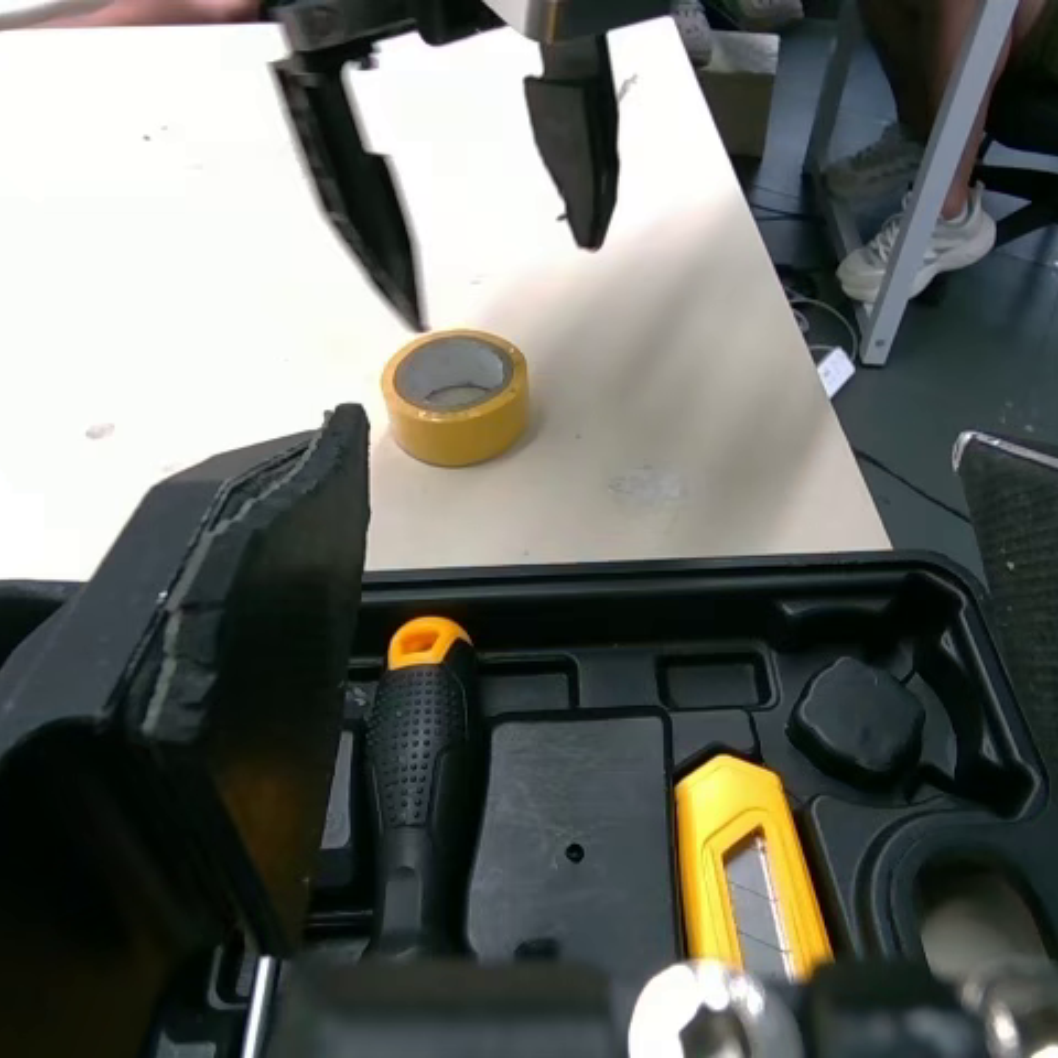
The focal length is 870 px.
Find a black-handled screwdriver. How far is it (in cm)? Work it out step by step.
Location: (419, 748)
Edge pixels: (371, 786), (483, 786)
Size in pixels = 483 - 371 = 112 px
Actual size ≈ 2.5 cm
Depth = focal length × actual size / size in pixels = 870 × 2.5 / 112 = 19.4 cm
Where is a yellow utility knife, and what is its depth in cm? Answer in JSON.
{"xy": [754, 851], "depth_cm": 19.3}
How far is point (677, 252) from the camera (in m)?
0.400
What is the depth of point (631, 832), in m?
0.187
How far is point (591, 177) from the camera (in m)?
0.254
